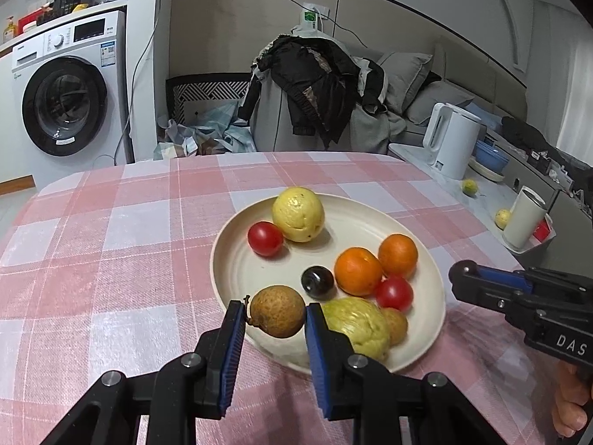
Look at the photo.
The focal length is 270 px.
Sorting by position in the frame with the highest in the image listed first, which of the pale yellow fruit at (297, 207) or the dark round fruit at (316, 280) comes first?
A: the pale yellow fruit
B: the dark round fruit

A

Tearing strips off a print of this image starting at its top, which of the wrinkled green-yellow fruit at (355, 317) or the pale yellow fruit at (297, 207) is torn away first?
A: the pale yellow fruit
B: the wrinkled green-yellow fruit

A

